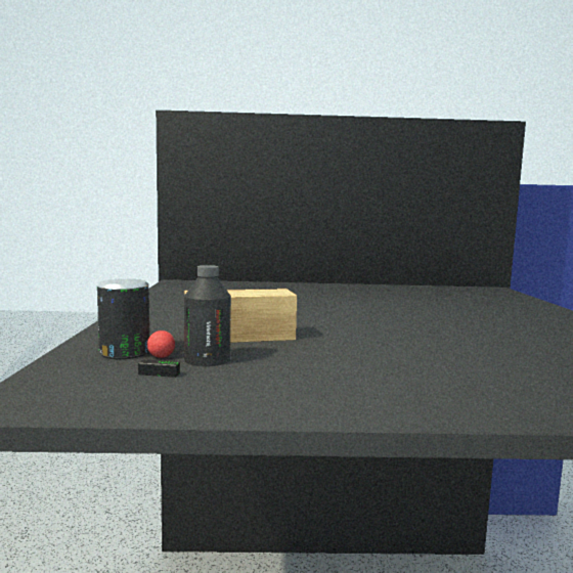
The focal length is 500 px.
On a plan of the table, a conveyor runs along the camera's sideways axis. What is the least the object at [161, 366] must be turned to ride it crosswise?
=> 83 deg
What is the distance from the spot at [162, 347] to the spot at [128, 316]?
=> 6.5 centimeters
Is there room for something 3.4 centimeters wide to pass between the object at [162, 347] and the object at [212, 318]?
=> no
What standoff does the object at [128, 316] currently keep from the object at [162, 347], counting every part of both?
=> 0.5 centimeters
